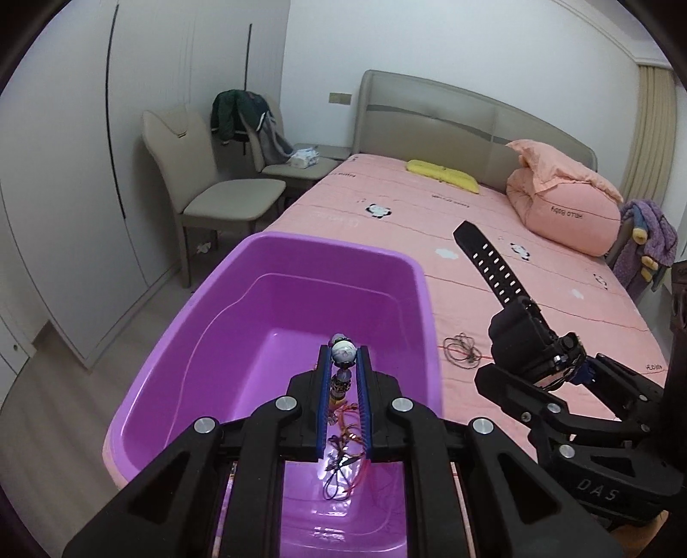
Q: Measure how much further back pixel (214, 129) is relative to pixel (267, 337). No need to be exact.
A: ~69 centimetres
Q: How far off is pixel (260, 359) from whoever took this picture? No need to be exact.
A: ~40 centimetres
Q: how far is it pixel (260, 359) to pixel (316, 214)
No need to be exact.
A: ~56 centimetres
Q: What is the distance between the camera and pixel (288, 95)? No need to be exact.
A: ~166 centimetres
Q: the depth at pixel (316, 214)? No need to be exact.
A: ~84 centimetres
